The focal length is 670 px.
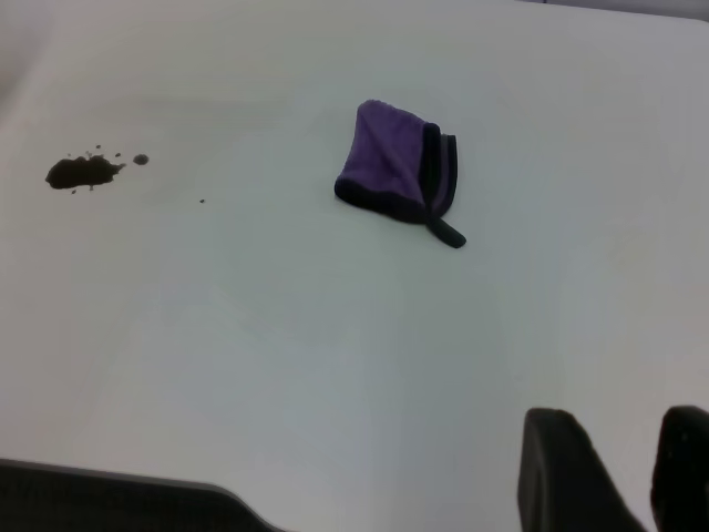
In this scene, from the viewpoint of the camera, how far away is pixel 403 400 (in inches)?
19.76

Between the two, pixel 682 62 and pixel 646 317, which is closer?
pixel 646 317

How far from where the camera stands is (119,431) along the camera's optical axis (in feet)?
1.598

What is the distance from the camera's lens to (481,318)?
0.540m

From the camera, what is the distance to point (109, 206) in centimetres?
59.1

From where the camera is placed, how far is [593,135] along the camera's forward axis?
0.648 metres

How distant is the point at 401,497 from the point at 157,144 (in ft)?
1.261

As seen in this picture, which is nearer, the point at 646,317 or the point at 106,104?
the point at 646,317

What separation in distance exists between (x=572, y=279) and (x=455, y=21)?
33.5 cm

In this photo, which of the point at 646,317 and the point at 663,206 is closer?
the point at 646,317

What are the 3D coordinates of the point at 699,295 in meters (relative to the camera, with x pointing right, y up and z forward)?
(0.286, -0.019, 0.555)

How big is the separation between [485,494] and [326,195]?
285mm

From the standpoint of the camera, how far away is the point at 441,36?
721 millimetres

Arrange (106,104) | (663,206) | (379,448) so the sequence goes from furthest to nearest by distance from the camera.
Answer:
(106,104)
(663,206)
(379,448)

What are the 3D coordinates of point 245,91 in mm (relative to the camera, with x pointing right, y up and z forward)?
(-102, 179, 671)

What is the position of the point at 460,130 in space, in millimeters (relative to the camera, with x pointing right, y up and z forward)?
(107, 136, 649)

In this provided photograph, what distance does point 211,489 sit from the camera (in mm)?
467

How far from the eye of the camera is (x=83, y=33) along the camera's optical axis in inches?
27.94

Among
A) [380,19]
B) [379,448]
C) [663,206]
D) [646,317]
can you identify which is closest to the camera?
[379,448]

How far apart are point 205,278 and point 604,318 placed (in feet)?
1.062

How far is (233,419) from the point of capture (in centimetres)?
49.3

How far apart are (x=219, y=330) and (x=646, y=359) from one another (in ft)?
1.086

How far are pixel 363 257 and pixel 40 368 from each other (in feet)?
0.870
